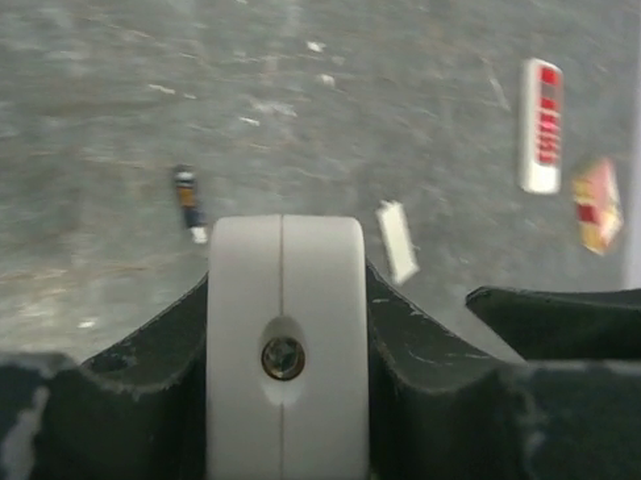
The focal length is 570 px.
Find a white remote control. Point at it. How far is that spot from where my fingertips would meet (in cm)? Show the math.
Where the fingertips would meet: pixel (293, 251), depth ≈ 14.9 cm
White remote control: pixel (541, 83), depth ≈ 57.2 cm
Ahead = object depth - fingertip depth = 57.2 - 14.9 = 42.3 cm
Right of the fingertips ≈ 24.5 cm
Down from the fingertips ≈ -11.7 cm
Total distance = √(ahead² + right² + down²) = √(42.3² + 24.5² + (-11.7)²) = 50.3 cm
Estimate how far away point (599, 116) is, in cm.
70.2
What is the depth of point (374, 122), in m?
0.430
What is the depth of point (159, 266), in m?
0.317
